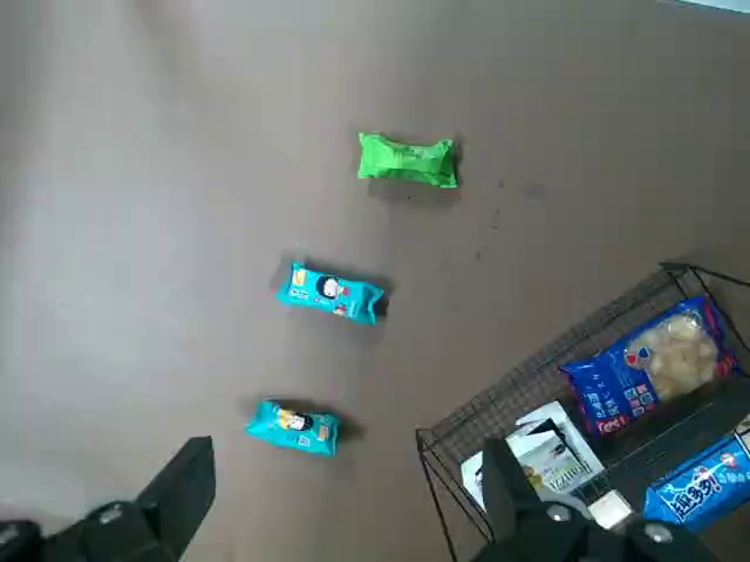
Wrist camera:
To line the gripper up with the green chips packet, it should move 2.0cm right and 15.8cm up.
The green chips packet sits 54.8cm from the camera.
